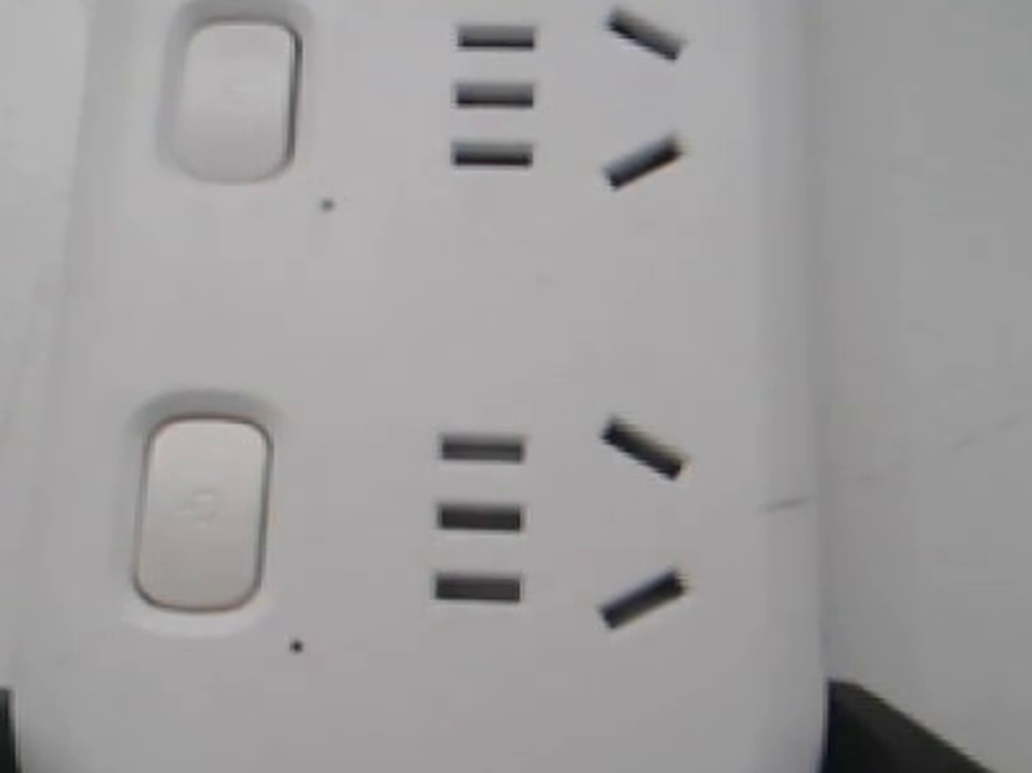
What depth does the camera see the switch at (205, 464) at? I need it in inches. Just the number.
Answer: 3.9
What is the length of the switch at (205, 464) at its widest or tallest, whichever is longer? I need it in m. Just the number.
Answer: 0.015
